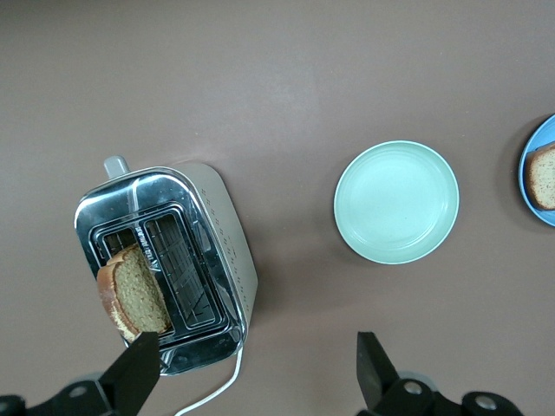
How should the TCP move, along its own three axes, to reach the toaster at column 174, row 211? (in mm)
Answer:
107 mm left, 43 mm up and 214 mm forward
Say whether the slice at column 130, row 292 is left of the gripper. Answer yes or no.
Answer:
Yes
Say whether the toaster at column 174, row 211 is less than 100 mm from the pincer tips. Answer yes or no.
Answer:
No
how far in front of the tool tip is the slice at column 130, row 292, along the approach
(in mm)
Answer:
Approx. 200 mm
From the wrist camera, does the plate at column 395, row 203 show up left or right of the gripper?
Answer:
Right
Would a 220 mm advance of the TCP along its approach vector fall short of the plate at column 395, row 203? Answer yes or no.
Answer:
Yes
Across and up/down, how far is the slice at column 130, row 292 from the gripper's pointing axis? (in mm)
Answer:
155 mm left and 44 mm down
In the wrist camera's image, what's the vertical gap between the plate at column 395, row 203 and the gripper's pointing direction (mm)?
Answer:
42 mm up
